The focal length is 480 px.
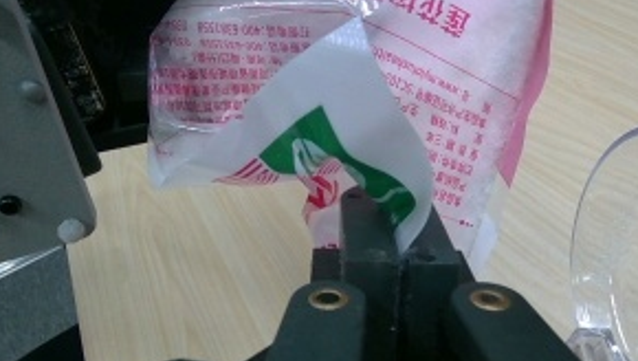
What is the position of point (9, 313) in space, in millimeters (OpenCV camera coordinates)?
(-779, 337, 1226)

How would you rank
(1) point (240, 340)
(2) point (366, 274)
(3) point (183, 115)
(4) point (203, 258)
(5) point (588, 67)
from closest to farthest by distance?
(2) point (366, 274) < (3) point (183, 115) < (1) point (240, 340) < (4) point (203, 258) < (5) point (588, 67)

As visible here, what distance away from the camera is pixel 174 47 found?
0.146m

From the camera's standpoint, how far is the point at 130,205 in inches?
16.22

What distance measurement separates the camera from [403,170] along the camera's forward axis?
3.65 inches

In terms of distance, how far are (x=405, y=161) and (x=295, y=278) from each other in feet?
0.780

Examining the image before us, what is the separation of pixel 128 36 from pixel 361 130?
0.315 ft

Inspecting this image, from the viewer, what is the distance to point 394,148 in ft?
0.300

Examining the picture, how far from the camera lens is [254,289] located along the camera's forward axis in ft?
1.047

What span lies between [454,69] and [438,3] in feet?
0.063

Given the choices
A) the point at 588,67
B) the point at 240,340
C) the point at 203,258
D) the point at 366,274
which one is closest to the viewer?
the point at 366,274

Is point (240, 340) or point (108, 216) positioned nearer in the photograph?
point (240, 340)

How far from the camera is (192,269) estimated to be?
0.345m

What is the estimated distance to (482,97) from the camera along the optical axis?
0.140 metres

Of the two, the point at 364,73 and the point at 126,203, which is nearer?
the point at 364,73

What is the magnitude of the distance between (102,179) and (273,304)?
0.773ft

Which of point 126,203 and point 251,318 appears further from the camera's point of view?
point 126,203

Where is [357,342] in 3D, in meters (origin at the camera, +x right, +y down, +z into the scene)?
(0.005, 0.022, 0.063)

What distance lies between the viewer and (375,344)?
82mm

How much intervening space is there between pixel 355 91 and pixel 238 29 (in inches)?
2.62

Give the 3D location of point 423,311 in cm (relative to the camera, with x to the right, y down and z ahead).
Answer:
(1.8, 2.2, 8.1)

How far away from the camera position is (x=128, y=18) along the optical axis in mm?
148

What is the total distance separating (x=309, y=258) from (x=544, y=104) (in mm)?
226
